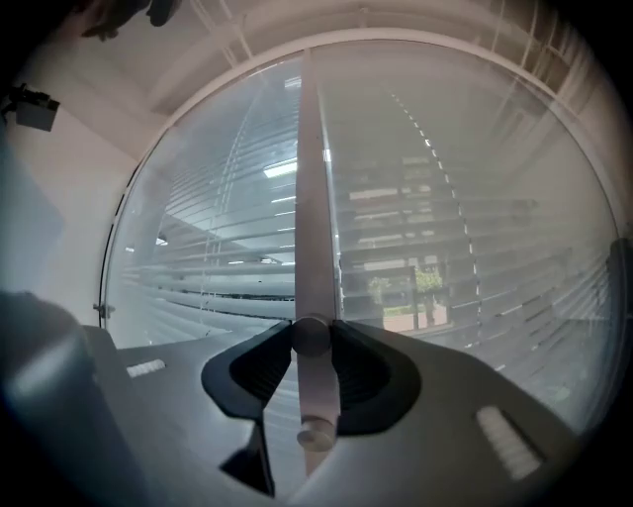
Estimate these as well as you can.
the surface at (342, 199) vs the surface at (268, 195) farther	surface at (268, 195)
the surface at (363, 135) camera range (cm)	17
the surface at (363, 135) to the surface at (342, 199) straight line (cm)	11
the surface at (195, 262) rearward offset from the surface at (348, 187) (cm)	5
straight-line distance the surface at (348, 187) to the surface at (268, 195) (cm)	11
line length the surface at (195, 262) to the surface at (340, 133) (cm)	30
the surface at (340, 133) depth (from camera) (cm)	18
